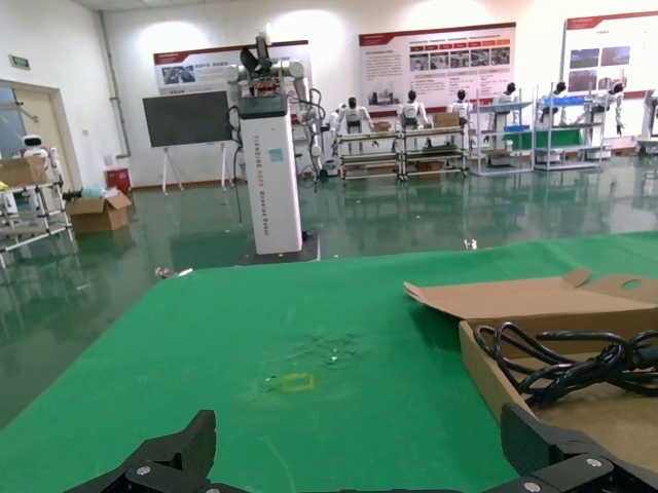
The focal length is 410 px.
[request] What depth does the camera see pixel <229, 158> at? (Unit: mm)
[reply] Estimated at 6559 mm.
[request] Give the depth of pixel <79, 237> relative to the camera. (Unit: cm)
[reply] It's roughly 440.5 cm from the lens.
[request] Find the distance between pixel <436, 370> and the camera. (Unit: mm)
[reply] It's about 486 mm away.
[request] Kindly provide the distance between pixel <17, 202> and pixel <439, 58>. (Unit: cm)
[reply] Somewhere around 608.5 cm.
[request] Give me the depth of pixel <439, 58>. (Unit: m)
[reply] I'd estimate 6.287 m.
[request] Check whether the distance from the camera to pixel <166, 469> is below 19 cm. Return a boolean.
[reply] True
